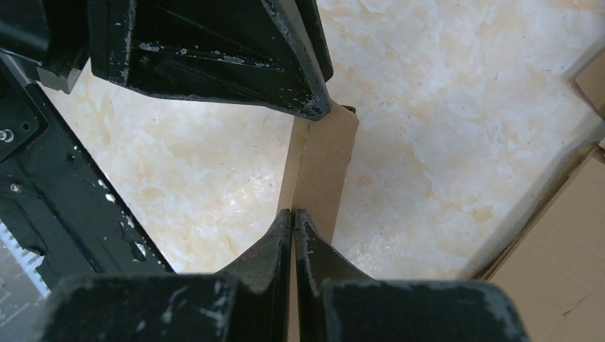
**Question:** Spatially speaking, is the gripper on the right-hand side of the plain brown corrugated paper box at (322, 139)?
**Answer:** No.

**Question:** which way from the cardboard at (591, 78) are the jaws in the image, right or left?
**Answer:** Left.

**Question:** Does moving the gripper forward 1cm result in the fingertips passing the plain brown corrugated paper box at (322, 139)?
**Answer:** No.

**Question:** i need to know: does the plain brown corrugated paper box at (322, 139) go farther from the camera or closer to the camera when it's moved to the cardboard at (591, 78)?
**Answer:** Farther.

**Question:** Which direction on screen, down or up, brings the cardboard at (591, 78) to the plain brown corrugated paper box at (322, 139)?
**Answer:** Down.

